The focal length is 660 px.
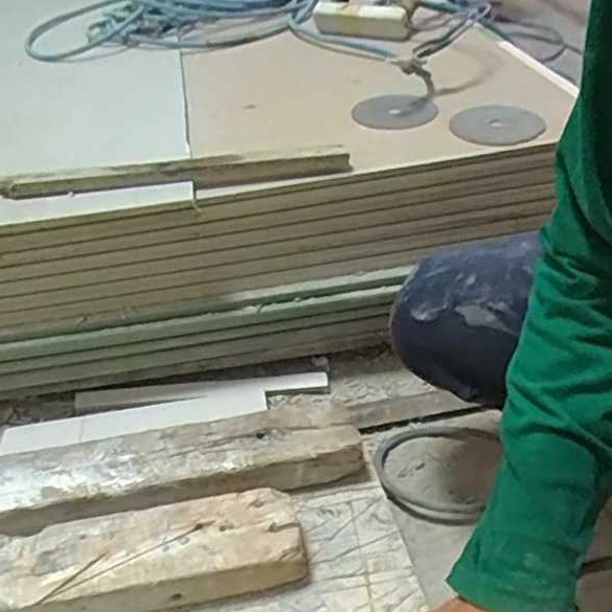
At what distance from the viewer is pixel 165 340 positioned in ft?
2.422

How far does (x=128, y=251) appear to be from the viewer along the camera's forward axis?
67.1cm

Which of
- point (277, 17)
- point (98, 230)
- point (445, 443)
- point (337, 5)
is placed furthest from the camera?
point (277, 17)

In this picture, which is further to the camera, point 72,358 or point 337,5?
point 337,5

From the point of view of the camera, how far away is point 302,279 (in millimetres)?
722

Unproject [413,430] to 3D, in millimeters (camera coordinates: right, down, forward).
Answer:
(118, 137, 728)

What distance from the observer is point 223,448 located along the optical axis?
62.4 cm

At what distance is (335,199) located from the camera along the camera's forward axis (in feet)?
2.293

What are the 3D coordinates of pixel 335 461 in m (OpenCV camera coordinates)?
(0.028, 0.150, 0.631)

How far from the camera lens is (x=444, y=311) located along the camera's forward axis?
51.5 cm

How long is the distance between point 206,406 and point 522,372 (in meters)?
0.443

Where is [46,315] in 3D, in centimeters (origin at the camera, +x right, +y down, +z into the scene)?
(-28.2, 1.0, 70.0)

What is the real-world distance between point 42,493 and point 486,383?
15.79 inches

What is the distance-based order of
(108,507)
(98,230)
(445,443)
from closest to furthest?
(108,507)
(98,230)
(445,443)

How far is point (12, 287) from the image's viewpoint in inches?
26.48

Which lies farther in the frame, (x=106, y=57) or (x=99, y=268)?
(x=106, y=57)

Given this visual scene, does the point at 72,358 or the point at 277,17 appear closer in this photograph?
the point at 72,358

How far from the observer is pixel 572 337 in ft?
1.350

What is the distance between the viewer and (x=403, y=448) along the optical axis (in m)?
0.708

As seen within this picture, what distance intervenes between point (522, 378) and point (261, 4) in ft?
3.206

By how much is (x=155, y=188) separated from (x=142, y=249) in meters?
0.064

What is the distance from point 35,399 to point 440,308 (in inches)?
19.74
